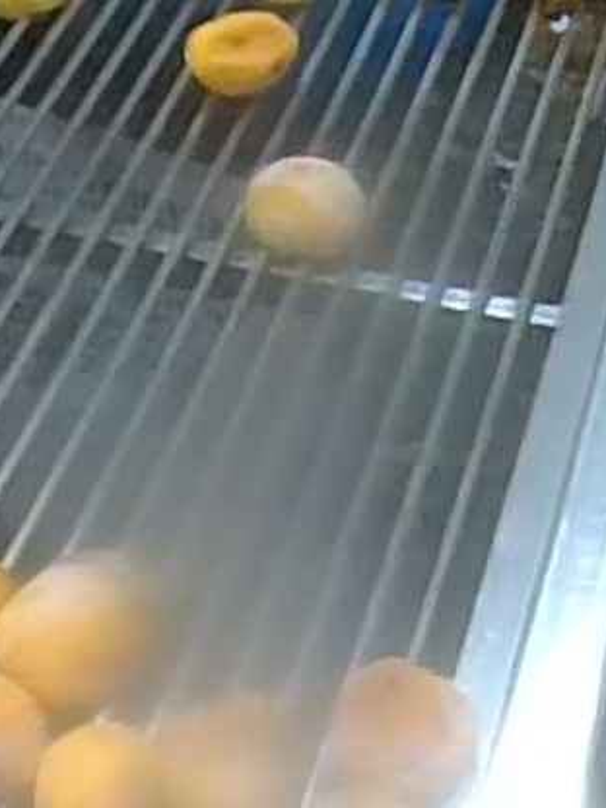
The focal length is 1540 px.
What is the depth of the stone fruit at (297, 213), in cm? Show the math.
Edge pixels: (242, 206), (366, 206)
Physical span: about 6.7 cm
Apparent span = 366 - 242 = 124 px
Depth = focal length * physical span / apparent span = 1540 * 6.7 / 124 = 83.2 cm
